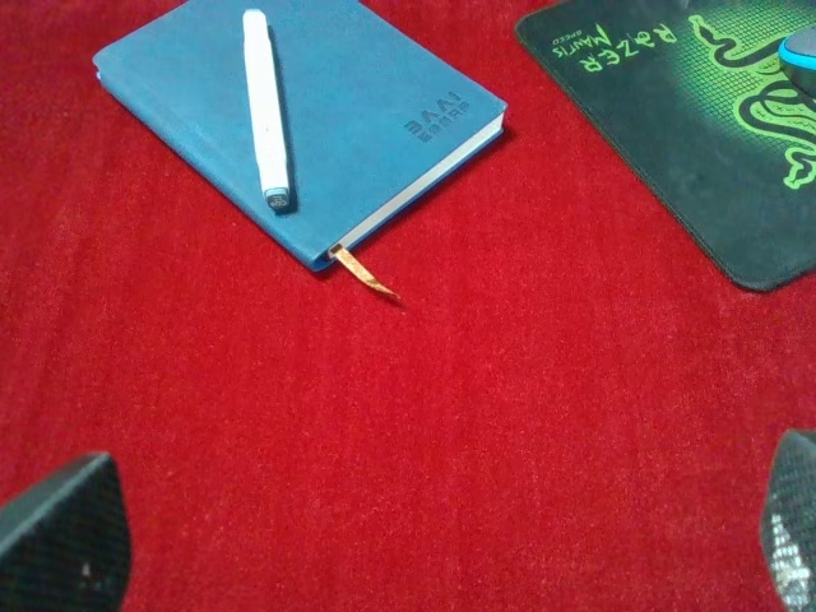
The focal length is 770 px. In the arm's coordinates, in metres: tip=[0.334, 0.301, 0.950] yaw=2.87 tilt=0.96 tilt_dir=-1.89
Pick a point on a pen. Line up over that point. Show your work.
Pen: at (265, 109)
Going straight down, the gripper lands: below the picture
Error right in the picture ≈ -0.073 m
Error up in the picture ≈ 0.291 m
Picture right, in the arm's axes = (cos(yaw), sin(yaw)) = (cos(2.87), sin(2.87)) = (-0.963, 0.268)
Picture up, in the arm's axes = (-sin(yaw), cos(yaw)) = (-0.268, -0.963)
Move = error right × picture right + error up × picture up = -0.073 × (-0.963, 0.268) + 0.291 × (-0.268, -0.963) = (-0.008, -0.300) m
New position = tip + move = (0.334, 0.301) + (-0.008, -0.300) = (0.326, 0.001) m
Length of the move = √((-0.008)² + (-0.300)²) = 0.300 m
Lined up before the move (within 0.02 m)? 0.300 ≥ 0.02, so no
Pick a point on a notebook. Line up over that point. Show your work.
Notebook: at (343, 101)
Going straight down, the gripper lands: below the picture
Error right in the picture ≈ -0.029 m
Error up in the picture ≈ 0.306 m
Picture right, in the arm's axes = (cos(yaw), sin(yaw)) = (cos(2.87), sin(2.87)) = (-0.963, 0.268)
Picture up, in the arm's axes = (-sin(yaw), cos(yaw)) = (-0.268, -0.963)
Move = error right × picture right + error up × picture up = -0.029 × (-0.963, 0.268) + 0.306 × (-0.268, -0.963) = (-0.054, -0.302) m
New position = tip + move = (0.334, 0.301) + (-0.054, -0.302) = (0.280, -0.001) m
Length of the move = √((-0.054)² + (-0.302)²) = 0.307 m
Lined up before the move (within 0.02 m)? 0.307 ≥ 0.02, so no
